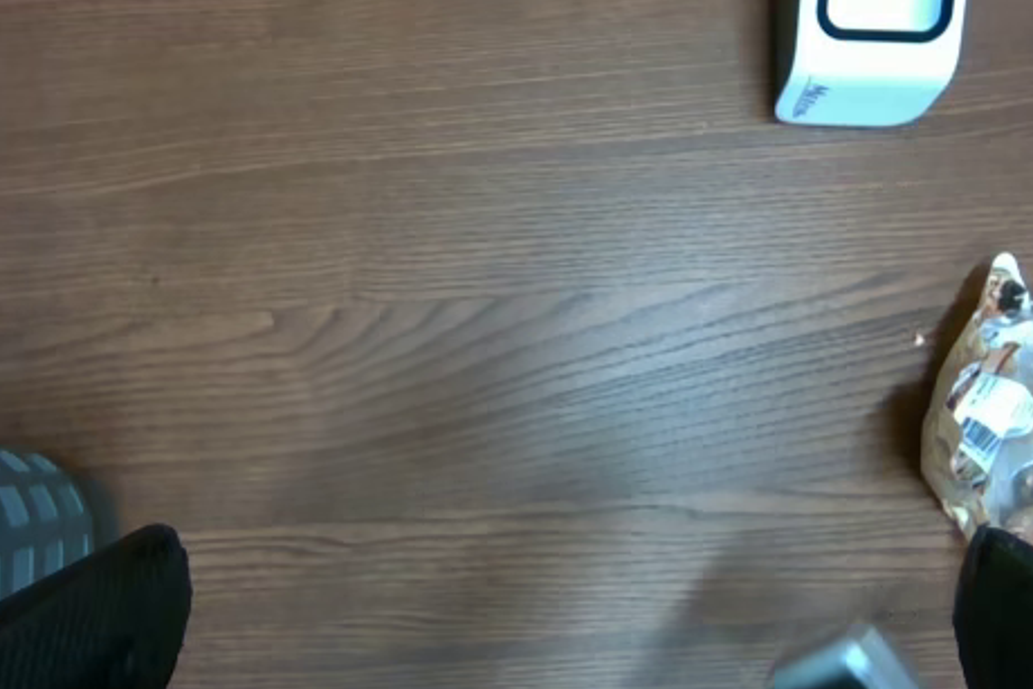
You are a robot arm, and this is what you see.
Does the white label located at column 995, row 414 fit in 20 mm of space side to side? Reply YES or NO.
NO
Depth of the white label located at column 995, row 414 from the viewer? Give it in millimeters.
384
